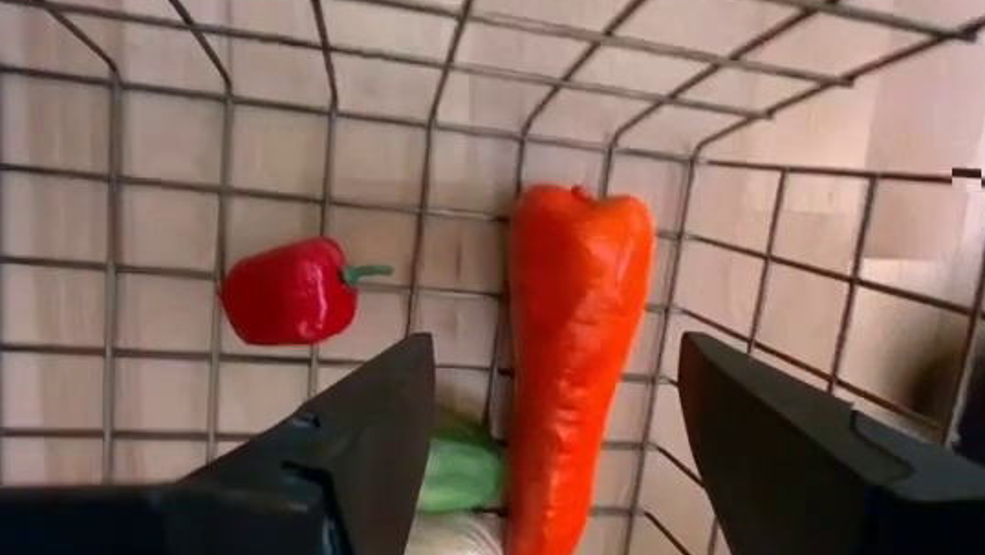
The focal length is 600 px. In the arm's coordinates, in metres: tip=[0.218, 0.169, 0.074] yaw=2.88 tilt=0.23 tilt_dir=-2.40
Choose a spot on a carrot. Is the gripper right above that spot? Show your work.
Carrot: at (572, 350)
Where the gripper would land: (518, 286)
Error right in the image ≈ 0.014 m
Error up in the image ≈ -0.017 m
Image right, in the arm's axes = (cos(yaw), sin(yaw)) = (cos(2.88), sin(2.88)) = (-0.966, 0.259)
Image up, in the arm's axes = (-sin(yaw), cos(yaw)) = (-0.259, -0.966)
Move = error right · image right + error up · image up = 0.014 · (-0.966, 0.259) + (-0.017) · (-0.259, -0.966) = (-0.009, 0.020) m
Target = tip + move = (0.218, 0.169) + (-0.009, 0.020) = (0.209, 0.189) m
Distance to move = √((-0.009)² + 0.020²) = 0.022 m
Lined up (within 0.02 m)? 0.022 ≥ 0.02, so no
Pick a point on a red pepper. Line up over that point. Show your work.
Red pepper: at (288, 288)
Where the gripper would land: (518, 286)
Error right in the image ≈ -0.064 m
Error up in the image ≈ 0.003 m
Image right, in the arm's axes = (cos(yaw), sin(yaw)) = (cos(2.88), sin(2.88)) = (-0.966, 0.259)
Image up, in the arm's axes = (-sin(yaw), cos(yaw)) = (-0.259, -0.966)
Move = error right · image right + error up · image up = -0.064 · (-0.966, 0.259) + 0.003 · (-0.259, -0.966) = (0.061, -0.019) m
Target = tip + move = (0.218, 0.169) + (0.061, -0.019) = (0.279, 0.150) m
Distance to move = √(0.061² + (-0.019)²) = 0.064 m
Lined up to begin with (within 0.02 m)? 0.064 ≥ 0.02, so no
